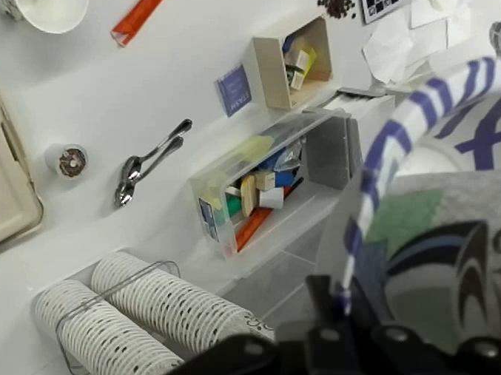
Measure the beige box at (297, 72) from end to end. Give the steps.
Actual size ≈ 15.0 cm
Endpoints: (285, 19), (304, 102)
Apparent size = √((304 − 285)² + (102 − 19)²) = 85 px
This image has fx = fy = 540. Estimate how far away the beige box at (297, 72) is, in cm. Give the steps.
Depth = focal length × actual size ÷ apparent size = 540 × 15.0 ÷ 85 = 95.3 cm
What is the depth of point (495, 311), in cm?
14.0
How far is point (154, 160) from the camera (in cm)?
89.0
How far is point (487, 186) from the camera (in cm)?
15.6
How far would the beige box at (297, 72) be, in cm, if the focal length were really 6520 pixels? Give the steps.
Depth = focal length × actual size ÷ apparent size = 6520 × 15.0 ÷ 85 = 1150.6 cm
